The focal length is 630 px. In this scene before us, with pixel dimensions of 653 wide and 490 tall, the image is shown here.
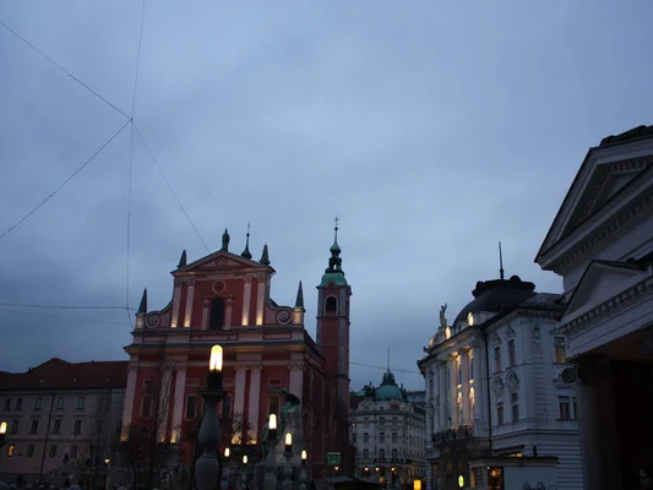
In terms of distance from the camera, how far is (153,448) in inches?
1386

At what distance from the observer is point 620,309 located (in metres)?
13.9

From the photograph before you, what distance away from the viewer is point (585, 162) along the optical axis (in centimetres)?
1659

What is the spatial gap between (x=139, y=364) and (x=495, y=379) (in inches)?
1259

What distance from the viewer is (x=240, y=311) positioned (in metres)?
56.4

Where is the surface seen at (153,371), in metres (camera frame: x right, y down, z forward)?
(-15.33, 11.27, 56.23)

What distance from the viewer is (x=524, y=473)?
2929 cm

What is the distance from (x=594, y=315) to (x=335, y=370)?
58.7m

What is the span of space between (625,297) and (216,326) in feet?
154

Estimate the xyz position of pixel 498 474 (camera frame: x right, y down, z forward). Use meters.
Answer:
(8.39, 11.25, 30.55)

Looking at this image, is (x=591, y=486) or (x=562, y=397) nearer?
(x=591, y=486)

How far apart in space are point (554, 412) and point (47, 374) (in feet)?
174

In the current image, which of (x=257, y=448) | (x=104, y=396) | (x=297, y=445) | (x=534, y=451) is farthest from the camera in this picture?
(x=104, y=396)

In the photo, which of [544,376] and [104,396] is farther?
[104,396]

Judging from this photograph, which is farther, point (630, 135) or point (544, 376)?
point (544, 376)

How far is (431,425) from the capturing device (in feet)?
171

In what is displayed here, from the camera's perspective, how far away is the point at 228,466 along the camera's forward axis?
146 ft

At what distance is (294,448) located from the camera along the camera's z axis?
26.9m

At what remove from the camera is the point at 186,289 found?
191ft

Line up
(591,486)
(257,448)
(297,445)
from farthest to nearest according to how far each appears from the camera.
(257,448) > (297,445) > (591,486)

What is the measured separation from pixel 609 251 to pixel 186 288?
47030 mm

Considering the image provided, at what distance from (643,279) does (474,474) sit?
26.5 meters

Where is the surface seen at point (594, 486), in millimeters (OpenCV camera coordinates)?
(6398, 5773, 14828)
